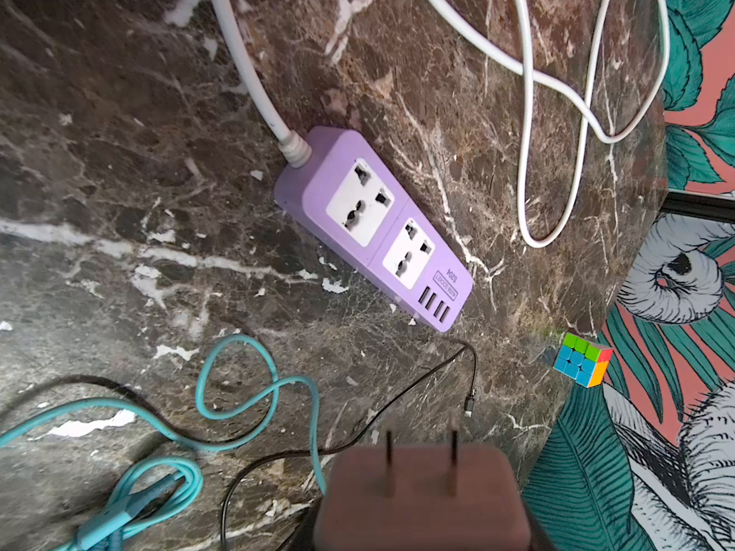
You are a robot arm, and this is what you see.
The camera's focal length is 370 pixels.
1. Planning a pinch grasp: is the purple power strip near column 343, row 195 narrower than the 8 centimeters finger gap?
yep
